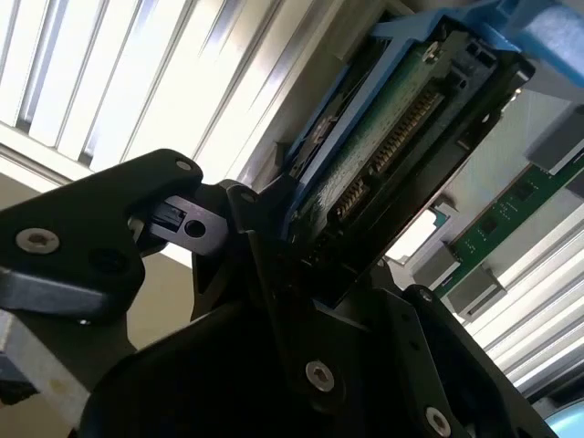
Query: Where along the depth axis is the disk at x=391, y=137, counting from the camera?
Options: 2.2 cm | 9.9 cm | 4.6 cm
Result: 9.9 cm
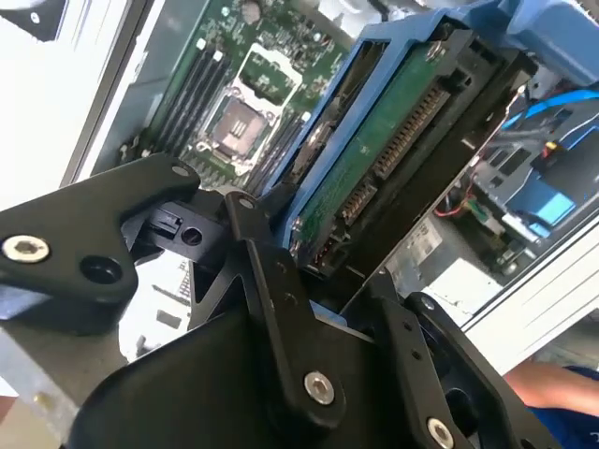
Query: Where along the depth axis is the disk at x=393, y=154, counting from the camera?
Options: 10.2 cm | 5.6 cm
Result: 10.2 cm
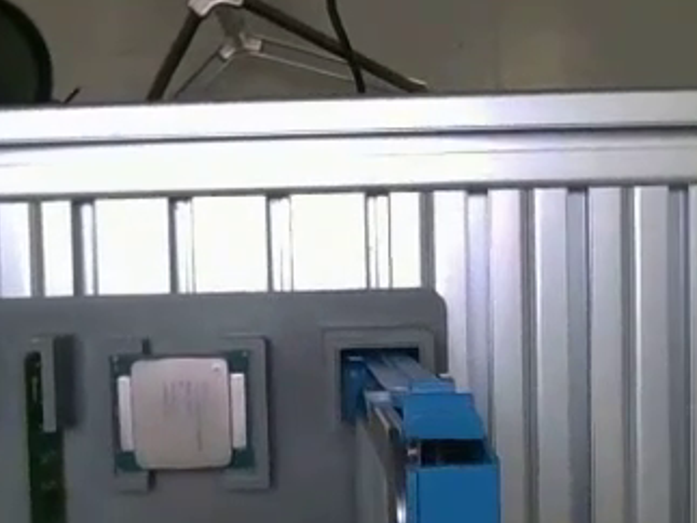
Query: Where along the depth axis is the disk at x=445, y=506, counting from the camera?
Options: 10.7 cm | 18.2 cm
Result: 18.2 cm
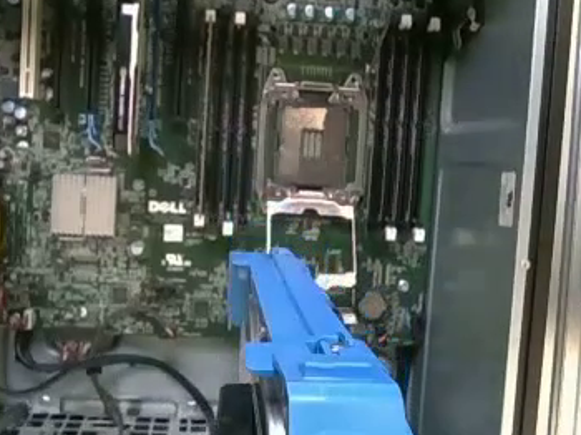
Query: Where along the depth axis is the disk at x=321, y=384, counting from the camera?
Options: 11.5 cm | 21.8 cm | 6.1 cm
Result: 11.5 cm
